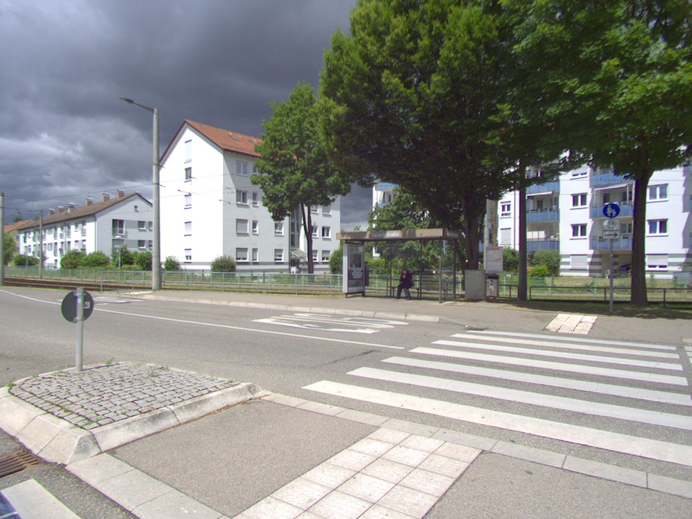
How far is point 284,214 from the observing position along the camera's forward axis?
31.8 meters

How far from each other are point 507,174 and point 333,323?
31.8ft

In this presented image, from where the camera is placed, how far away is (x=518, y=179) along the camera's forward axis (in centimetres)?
1590

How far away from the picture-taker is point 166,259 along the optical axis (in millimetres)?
42299

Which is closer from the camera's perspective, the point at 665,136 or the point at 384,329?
the point at 384,329

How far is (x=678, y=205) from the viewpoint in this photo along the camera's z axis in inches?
1400

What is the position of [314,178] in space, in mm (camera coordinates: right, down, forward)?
(-2410, -5900, 32670)

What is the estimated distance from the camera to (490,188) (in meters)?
16.6

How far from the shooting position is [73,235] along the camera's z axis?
64297mm

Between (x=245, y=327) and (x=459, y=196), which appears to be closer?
(x=245, y=327)

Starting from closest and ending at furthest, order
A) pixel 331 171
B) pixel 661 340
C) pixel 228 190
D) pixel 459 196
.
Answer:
pixel 661 340, pixel 459 196, pixel 331 171, pixel 228 190

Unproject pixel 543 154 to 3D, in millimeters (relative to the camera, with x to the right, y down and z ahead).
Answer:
(5025, -2598, 11485)

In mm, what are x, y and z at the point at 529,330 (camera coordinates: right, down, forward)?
(4243, 1596, 10437)

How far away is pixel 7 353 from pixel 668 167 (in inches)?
676

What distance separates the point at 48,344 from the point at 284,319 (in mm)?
5653

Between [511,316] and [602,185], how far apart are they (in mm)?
32718

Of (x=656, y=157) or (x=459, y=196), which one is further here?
(x=459, y=196)

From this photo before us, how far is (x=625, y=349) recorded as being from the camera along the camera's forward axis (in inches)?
315

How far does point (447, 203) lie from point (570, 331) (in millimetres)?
7127

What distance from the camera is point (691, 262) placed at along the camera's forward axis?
115 feet

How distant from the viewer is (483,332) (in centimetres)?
983

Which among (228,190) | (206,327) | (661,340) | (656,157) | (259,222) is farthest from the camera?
(259,222)

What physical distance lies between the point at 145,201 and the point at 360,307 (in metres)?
59.0
